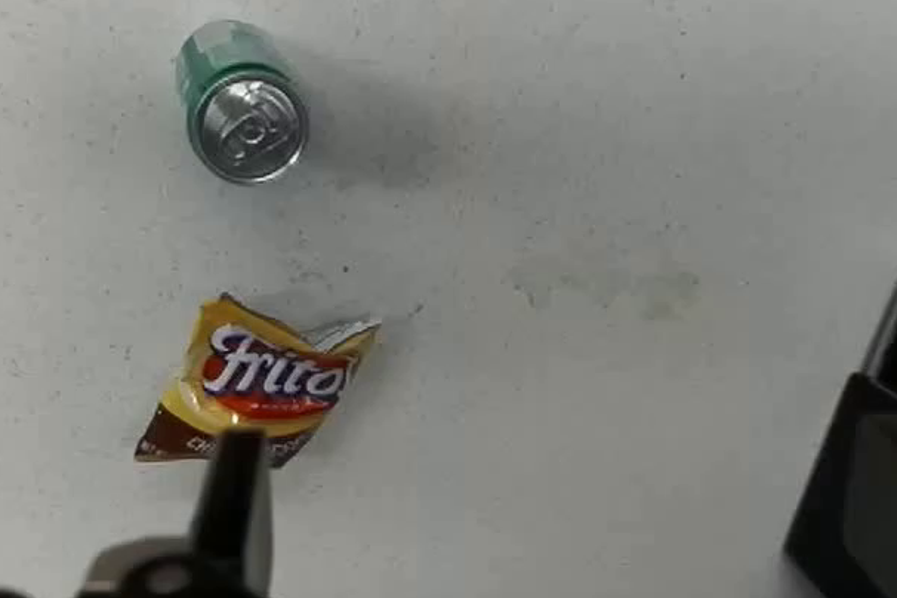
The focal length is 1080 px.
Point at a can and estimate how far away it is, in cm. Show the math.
Location: (237, 91)
Edges: (187, 121), (294, 82)
Size in the image = √((294 - 187)² + (121 - 82)²) = 114 px
Actual size ≈ 5.1 cm
Distance from the camera = focal length · actual size / size in the image = 1080 · 5.1 / 114 = 48.3 cm
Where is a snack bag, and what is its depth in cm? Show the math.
Location: (264, 379)
Edges: (185, 356), (321, 421)
Size in the image = √((321 - 185)² + (421 - 356)²) = 151 px
Actual size ≈ 9.2 cm
Distance from the camera = focal length · actual size / size in the image = 1080 · 9.2 / 151 = 65.8 cm
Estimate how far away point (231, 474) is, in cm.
14.1
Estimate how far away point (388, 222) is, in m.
0.63
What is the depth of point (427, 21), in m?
0.58
